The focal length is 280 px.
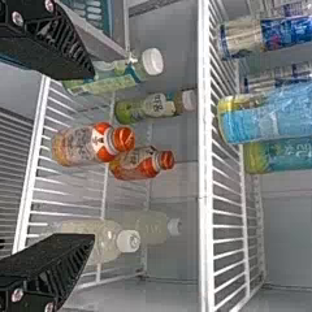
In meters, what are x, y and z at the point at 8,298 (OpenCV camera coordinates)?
(-0.050, 0.049, 0.105)

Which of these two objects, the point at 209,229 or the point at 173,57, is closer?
the point at 209,229

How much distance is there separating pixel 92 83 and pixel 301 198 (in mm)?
470

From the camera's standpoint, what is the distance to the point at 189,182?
68.4 cm

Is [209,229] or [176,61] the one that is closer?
[209,229]

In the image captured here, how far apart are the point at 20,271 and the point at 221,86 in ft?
1.183

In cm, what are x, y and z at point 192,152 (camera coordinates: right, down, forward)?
(9.3, -0.8, 69.4)

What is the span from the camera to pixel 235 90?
1.593 feet

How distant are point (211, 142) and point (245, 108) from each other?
64 mm

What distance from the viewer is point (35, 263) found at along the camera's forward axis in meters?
0.129

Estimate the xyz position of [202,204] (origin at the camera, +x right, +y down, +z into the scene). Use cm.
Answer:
(4.9, 5.2, 29.8)

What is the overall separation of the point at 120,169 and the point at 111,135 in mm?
155

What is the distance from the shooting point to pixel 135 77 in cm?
46.4

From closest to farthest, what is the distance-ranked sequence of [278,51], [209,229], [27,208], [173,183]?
[209,229] → [27,208] → [278,51] → [173,183]

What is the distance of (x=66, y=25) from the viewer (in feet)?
0.470

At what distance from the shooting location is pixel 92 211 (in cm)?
60.5

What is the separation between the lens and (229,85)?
471 mm

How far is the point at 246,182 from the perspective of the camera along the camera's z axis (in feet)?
1.902

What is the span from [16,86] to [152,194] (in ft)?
1.495

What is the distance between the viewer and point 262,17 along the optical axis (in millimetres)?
353

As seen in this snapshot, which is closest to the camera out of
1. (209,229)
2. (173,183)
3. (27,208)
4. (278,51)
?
(209,229)

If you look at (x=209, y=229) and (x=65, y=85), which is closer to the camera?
(x=209, y=229)

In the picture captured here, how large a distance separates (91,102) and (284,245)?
20.70 inches
